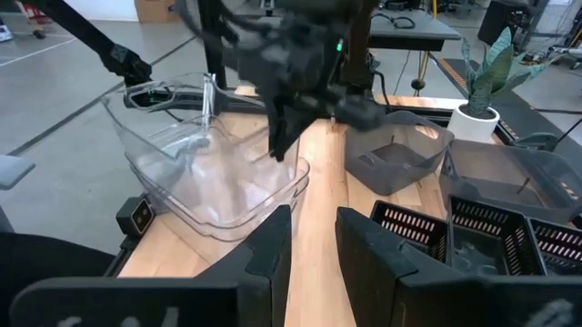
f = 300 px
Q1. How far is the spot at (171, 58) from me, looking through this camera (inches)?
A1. 139.7

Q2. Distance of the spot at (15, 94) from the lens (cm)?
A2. 266.7

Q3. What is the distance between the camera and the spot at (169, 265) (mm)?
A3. 425

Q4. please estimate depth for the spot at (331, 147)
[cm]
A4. 69.0

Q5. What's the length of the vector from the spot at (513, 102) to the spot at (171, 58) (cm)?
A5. 373.1

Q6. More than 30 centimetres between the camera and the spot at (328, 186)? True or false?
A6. true

